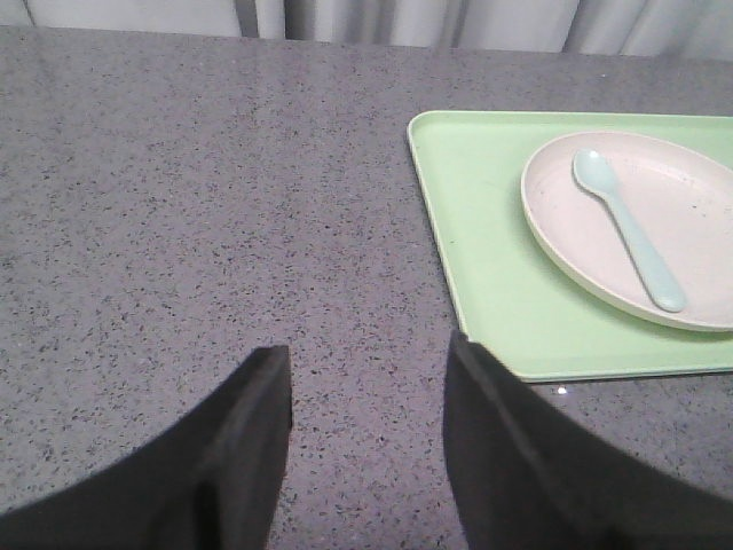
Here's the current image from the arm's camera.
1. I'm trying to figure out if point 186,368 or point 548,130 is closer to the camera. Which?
Point 186,368
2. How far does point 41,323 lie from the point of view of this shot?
About 32 centimeters
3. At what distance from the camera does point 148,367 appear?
About 31 centimeters
